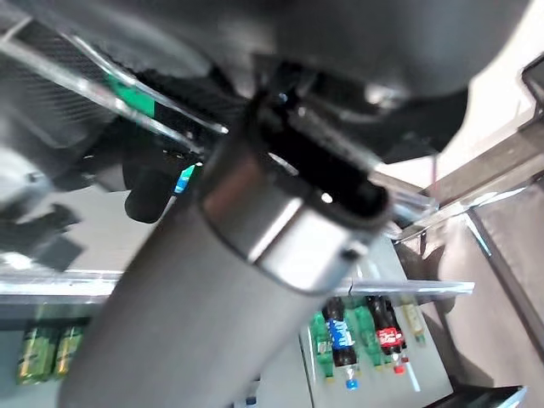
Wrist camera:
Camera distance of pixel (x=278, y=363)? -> 80.4 centimeters
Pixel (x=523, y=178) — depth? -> 118.2 centimeters
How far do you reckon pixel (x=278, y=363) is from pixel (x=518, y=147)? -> 133.8 centimeters
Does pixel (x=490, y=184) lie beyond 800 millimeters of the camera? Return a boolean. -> true
